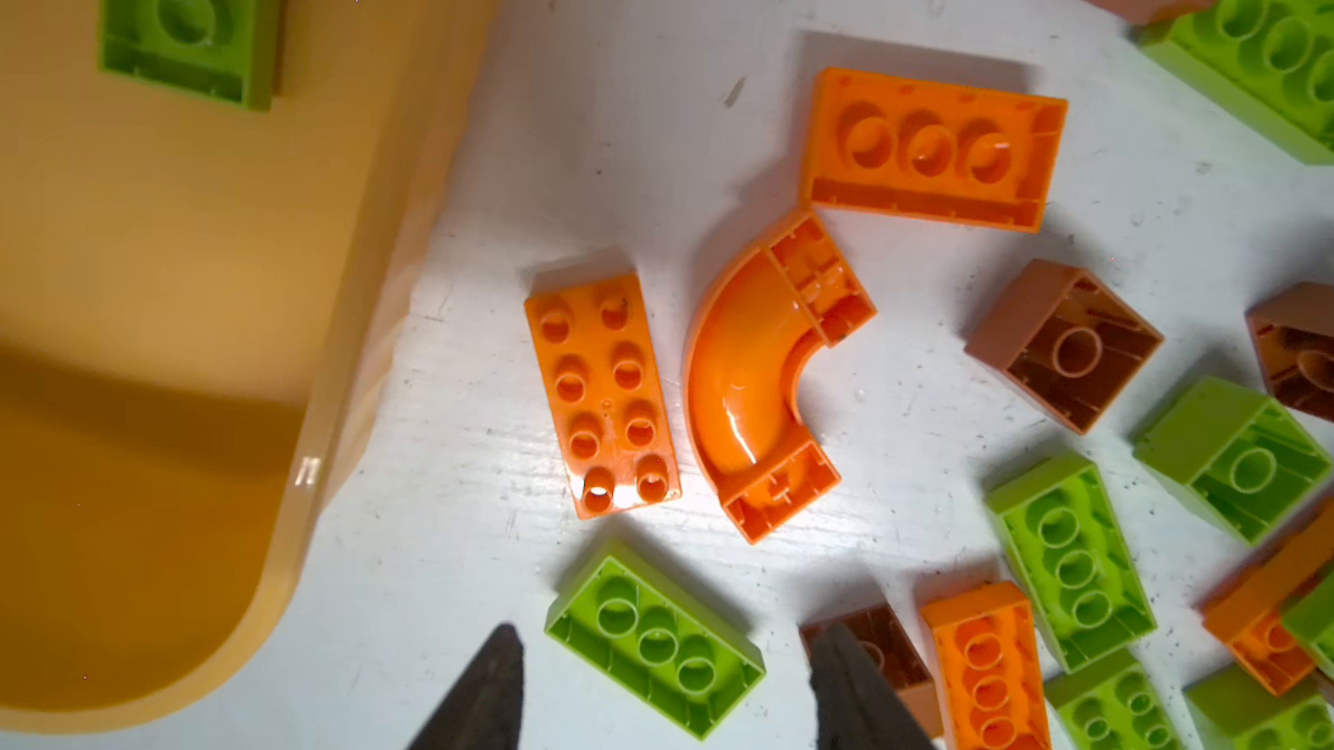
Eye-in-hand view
(1) The orange plate located at (947, 153) — how long is it in m?
Solution: approximately 0.065m
(2) Edge to edge, how wide is the small orange studded brick located at (592, 333) in m?
Solution: approximately 0.031m
(3) What's the length of the vector from the orange plate located at (947, 153) to the small orange studded brick located at (592, 333) in m?
Solution: approximately 0.103m
(4) Give me a length estimate for the small orange studded brick located at (592, 333). Give it in m.
Solution: approximately 0.062m
